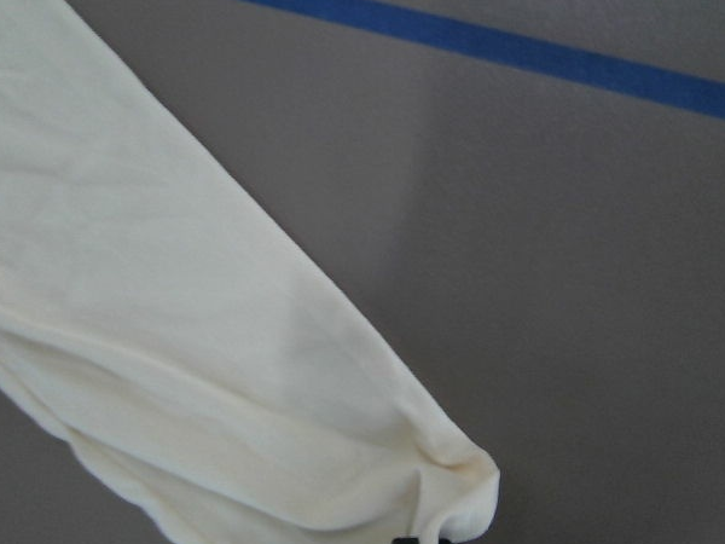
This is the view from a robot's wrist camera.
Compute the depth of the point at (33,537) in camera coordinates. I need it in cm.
21.4 cm.
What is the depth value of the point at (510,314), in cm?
18.0 cm.
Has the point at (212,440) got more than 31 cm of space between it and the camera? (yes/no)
No.
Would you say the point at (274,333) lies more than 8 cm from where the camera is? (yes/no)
Yes.
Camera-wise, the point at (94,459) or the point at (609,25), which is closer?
The point at (609,25).
